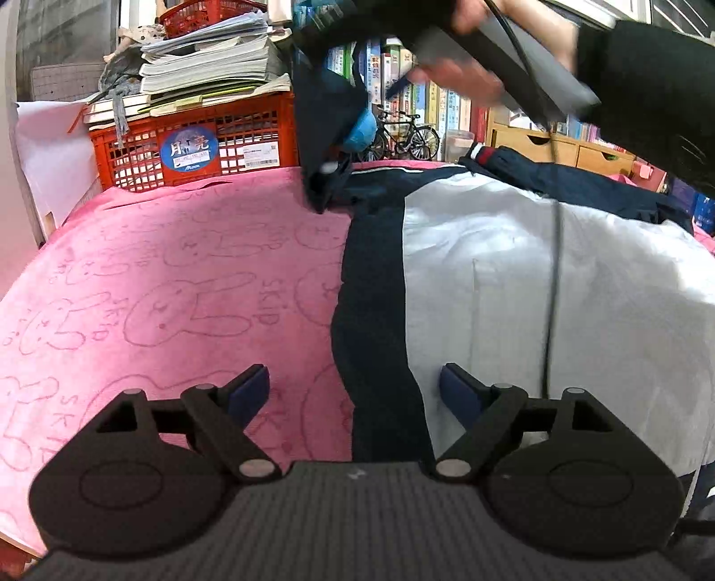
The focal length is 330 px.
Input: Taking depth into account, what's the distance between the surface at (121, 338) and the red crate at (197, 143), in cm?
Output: Around 39.9 centimetres
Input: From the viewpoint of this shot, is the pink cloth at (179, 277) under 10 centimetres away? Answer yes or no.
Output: No
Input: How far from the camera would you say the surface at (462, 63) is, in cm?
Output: Around 16.9 centimetres
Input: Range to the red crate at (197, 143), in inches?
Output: Around 18.1 inches
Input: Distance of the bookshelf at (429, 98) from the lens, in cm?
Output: Around 54.7 centimetres
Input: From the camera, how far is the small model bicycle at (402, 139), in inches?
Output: Around 21.9 inches
